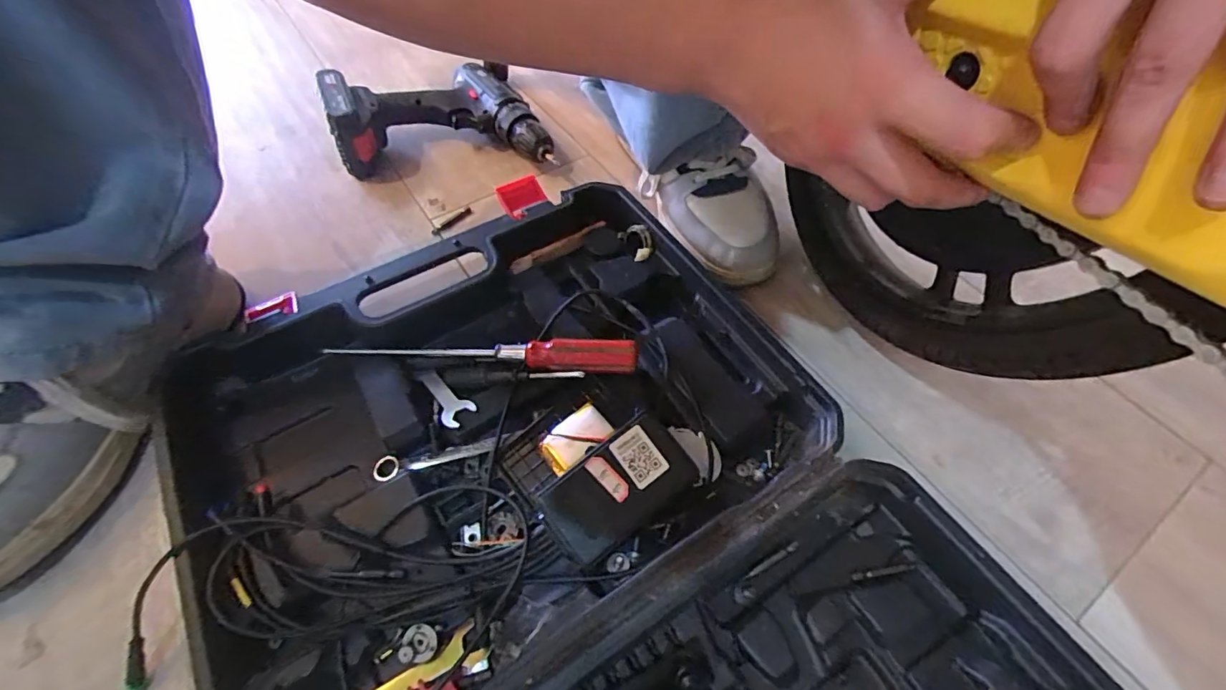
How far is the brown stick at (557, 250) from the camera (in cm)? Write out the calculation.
Opposite edges: (510, 269), (605, 224)
True size across the view: about 10.2 cm
Size in the image = sqrt((605 - 510)^2 + (269 - 224)^2) = 105 px
Focal length: about 520 px
Depth = focal length * true size / size in the image = 520 * 10.2 / 105 = 50.5 cm
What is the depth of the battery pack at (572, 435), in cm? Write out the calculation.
Opposite edges: (545, 462), (602, 415)
True size across the view: about 5.3 cm
Size in the image = sqrt((602 - 545)^2 + (462 - 415)^2) = 74 px
Depth = focal length * true size / size in the image = 520 * 5.3 / 74 = 37.2 cm
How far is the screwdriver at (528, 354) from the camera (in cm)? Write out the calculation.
Opposite edges: (322, 352), (638, 352)
True size across the view: about 24.4 cm
Size in the image = 638 - 322 = 316 px
Depth = focal length * true size / size in the image = 520 * 24.4 / 316 = 40.2 cm
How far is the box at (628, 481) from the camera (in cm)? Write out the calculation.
Opposite edges: (555, 538), (678, 442)
True size across the view: about 10.3 cm
Size in the image = sqrt((678 - 555)^2 + (538 - 442)^2) = 156 px
Depth = focal length * true size / size in the image = 520 * 10.3 / 156 = 34.3 cm
